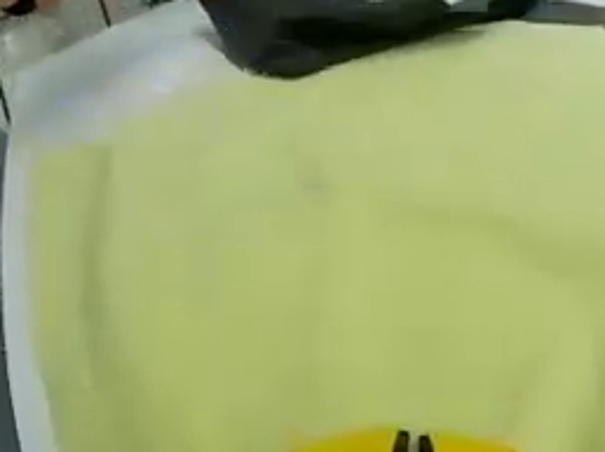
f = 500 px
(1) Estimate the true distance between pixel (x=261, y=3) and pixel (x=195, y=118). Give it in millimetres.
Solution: Straight line: 139mm.
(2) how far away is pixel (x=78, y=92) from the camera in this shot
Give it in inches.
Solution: Around 16.1in.
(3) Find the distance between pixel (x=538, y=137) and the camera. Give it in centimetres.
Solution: 21.1cm.
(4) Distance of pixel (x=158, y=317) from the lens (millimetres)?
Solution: About 177mm.
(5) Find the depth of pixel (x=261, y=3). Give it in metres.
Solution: Approximately 0.375m.
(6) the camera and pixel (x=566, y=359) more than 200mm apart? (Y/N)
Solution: N
